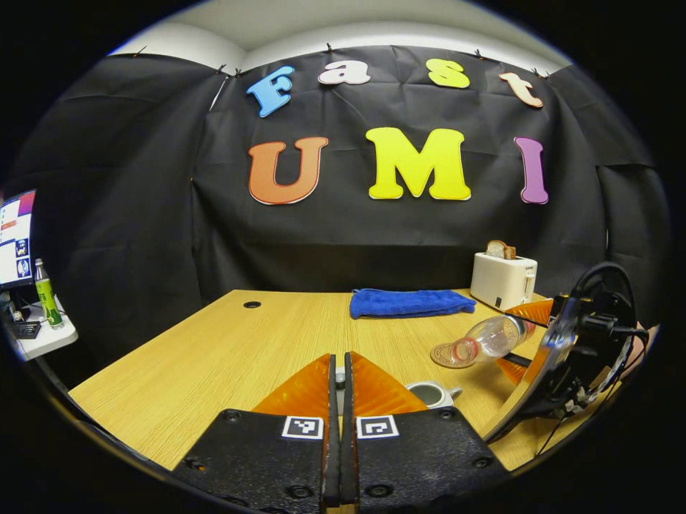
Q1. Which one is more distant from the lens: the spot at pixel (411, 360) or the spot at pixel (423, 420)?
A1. the spot at pixel (411, 360)

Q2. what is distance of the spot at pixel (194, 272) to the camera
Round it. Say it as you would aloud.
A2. seventy-eight centimetres

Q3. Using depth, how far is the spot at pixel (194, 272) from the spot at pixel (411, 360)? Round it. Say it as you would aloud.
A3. eighty-six centimetres

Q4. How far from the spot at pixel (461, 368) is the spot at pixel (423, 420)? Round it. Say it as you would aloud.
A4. thirty-two centimetres

